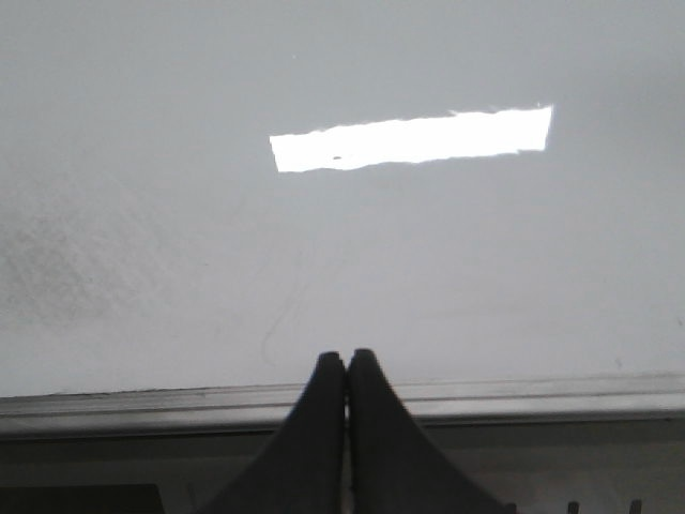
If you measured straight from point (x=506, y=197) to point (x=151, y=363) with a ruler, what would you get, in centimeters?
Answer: About 22.1 centimetres, straight-line.
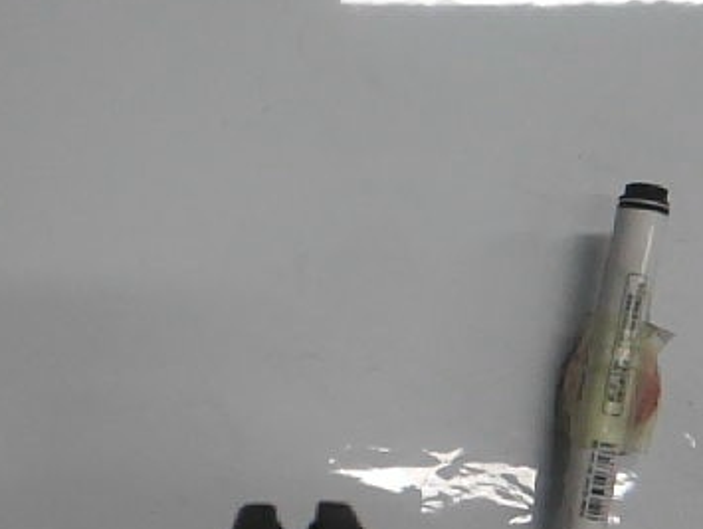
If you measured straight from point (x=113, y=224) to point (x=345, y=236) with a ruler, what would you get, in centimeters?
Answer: About 7.6 centimetres, straight-line.
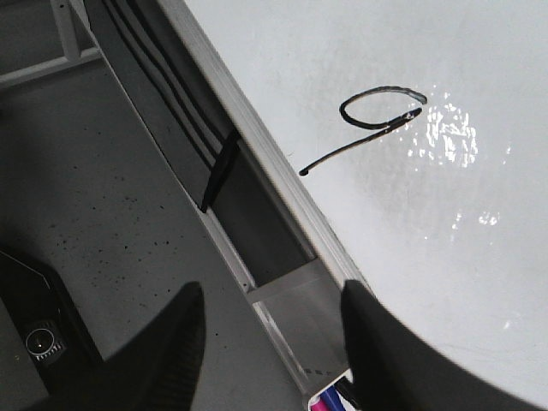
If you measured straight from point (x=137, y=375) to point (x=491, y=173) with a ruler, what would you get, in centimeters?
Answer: About 24.5 centimetres, straight-line.
